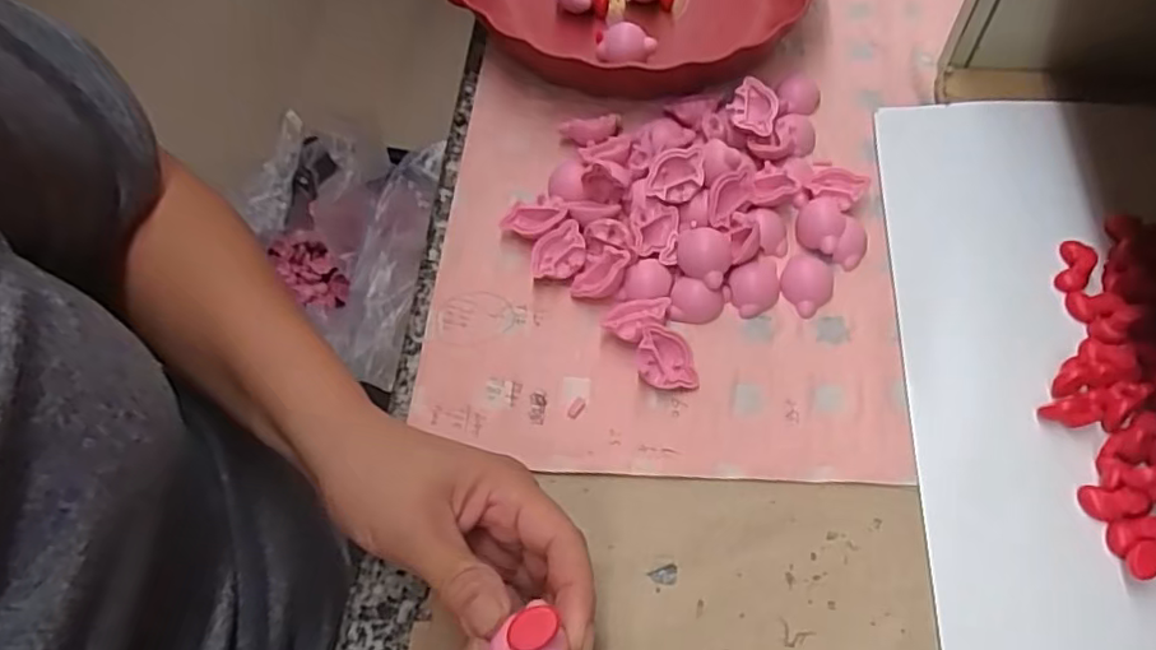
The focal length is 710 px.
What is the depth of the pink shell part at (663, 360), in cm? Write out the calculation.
Edges: (666, 328), (666, 393)
True size: about 3.3 cm
Size in pixels = 393 - 328 = 65 px
Distance = focal length * true size / size in pixels = 710 * 3.3 / 65 = 36.0 cm
